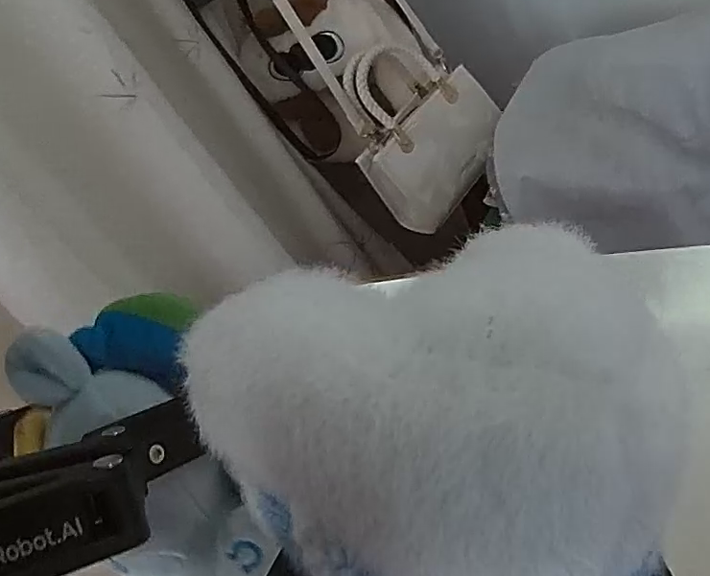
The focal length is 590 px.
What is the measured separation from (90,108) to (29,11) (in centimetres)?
11.2

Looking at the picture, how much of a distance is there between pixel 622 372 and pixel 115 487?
0.127 metres

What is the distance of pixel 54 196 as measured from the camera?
0.476 m

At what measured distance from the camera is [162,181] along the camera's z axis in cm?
55.5

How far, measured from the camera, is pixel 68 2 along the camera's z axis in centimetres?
42.6

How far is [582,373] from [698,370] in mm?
246

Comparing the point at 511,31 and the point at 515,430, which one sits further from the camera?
the point at 511,31

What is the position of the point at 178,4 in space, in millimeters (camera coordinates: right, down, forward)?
(-176, -272, 499)

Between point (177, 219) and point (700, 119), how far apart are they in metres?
0.543

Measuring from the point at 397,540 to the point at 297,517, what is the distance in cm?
1.8

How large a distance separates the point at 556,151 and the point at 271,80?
34.4 centimetres

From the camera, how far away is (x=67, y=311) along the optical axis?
514 mm

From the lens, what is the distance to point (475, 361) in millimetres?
82

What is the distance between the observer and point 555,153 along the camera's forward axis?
23.42 inches

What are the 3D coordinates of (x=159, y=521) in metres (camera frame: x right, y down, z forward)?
(-0.063, 0.069, 0.165)

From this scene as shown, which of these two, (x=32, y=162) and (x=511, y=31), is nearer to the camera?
(x=32, y=162)

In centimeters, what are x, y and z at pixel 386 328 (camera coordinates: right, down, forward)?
(0.5, 0.6, 9.0)

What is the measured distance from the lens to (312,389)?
0.283 feet

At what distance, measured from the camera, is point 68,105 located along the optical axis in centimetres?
46.1

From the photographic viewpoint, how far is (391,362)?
0.085 m

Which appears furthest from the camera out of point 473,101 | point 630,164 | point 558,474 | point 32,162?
point 473,101

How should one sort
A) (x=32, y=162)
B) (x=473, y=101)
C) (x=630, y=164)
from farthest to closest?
(x=473, y=101) → (x=630, y=164) → (x=32, y=162)
